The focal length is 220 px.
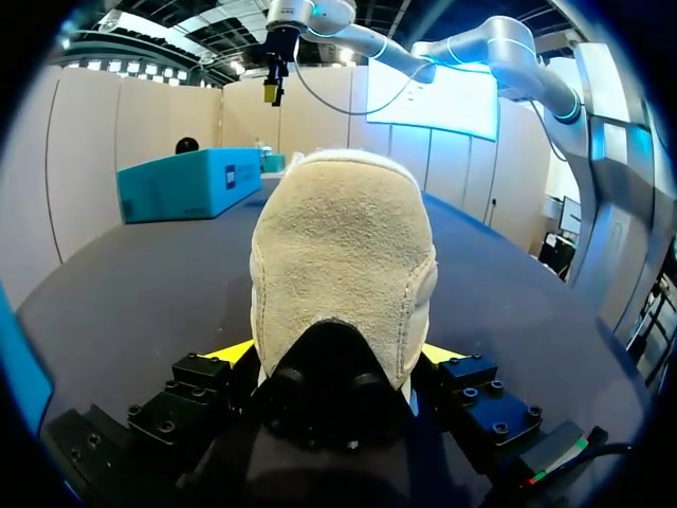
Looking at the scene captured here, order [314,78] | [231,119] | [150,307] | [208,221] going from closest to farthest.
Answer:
[150,307] → [208,221] → [314,78] → [231,119]

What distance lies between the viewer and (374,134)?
76.04 inches

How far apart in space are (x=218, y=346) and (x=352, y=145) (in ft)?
7.437

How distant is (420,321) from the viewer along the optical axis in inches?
3.05

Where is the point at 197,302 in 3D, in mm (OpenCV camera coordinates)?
(-127, 39, 174)

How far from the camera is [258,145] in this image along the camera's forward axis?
69.11 inches

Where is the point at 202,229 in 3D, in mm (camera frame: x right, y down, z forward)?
(-236, -53, 342)

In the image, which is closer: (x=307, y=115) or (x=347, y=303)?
(x=347, y=303)

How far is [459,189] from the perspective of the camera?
6.254 ft

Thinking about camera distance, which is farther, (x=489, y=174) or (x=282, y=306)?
(x=489, y=174)

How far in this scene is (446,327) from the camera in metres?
0.165

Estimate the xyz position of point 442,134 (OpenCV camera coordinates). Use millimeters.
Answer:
(1024, -1198, 1738)

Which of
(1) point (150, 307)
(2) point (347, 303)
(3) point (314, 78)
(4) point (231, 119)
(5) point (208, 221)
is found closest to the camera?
(2) point (347, 303)

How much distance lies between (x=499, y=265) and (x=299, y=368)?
0.341m

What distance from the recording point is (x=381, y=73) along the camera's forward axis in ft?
4.288

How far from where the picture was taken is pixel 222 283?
0.205 m

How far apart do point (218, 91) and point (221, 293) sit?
3141 mm

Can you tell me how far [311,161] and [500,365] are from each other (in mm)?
183

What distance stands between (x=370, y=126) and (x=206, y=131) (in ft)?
6.446

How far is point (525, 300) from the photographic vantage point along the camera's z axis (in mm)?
197

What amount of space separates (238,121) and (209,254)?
107.28 inches

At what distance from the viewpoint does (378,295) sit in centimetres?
7.2

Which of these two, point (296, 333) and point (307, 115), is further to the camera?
point (307, 115)
